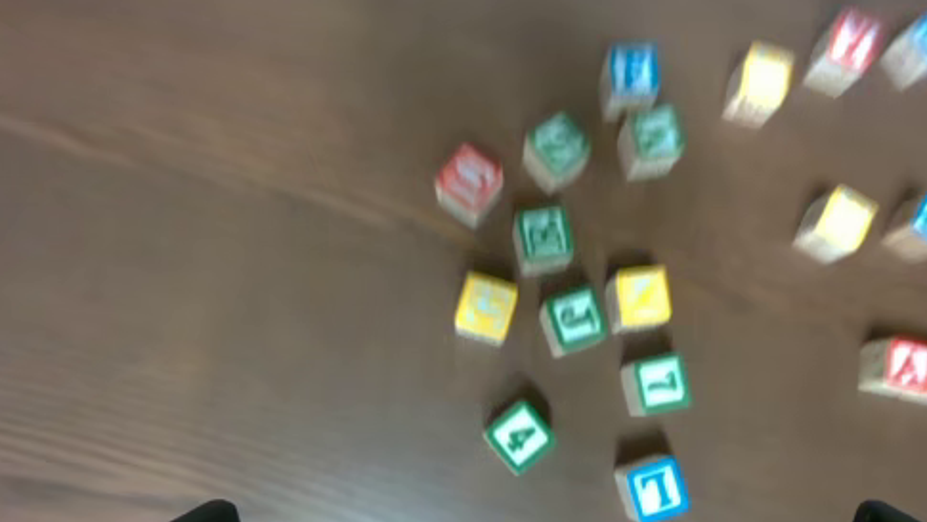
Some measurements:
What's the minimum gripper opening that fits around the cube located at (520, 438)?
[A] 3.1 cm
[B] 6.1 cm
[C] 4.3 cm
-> A
